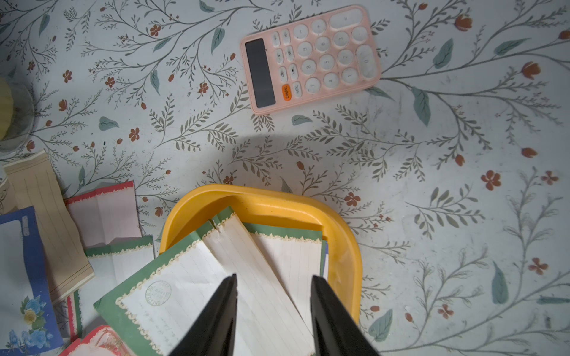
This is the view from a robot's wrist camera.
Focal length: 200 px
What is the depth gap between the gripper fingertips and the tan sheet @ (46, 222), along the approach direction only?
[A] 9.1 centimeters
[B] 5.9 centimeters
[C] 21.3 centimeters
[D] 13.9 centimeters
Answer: [D] 13.9 centimeters
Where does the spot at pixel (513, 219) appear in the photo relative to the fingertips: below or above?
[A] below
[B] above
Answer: [B] above
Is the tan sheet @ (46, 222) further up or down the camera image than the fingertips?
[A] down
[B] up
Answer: [B] up
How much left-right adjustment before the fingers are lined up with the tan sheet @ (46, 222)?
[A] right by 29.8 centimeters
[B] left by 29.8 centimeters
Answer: [B] left by 29.8 centimeters
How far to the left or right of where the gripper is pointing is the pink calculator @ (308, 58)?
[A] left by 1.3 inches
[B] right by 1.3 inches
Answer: [B] right by 1.3 inches
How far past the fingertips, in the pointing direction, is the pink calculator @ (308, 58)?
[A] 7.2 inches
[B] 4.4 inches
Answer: [A] 7.2 inches
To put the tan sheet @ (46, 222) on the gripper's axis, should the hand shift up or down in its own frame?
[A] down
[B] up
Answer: [A] down
